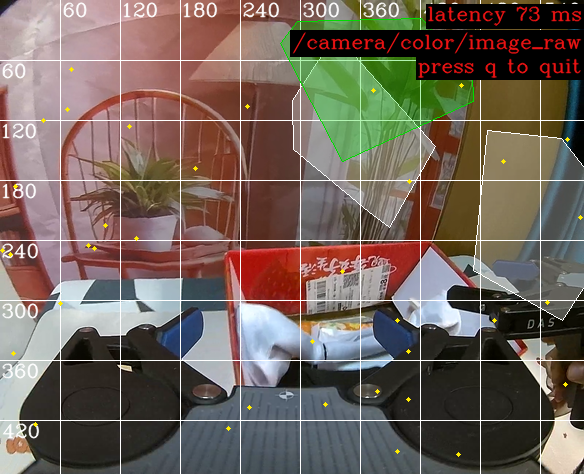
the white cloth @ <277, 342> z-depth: 213 mm
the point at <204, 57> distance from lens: 371 mm
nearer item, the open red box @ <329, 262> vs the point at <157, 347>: the point at <157, 347>
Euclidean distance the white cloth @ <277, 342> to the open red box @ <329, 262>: 166 mm
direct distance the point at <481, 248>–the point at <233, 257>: 698 mm
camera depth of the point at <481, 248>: 642 mm
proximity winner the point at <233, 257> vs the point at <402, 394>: the point at <402, 394>
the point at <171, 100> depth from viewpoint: 400 mm
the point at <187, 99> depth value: 407 mm
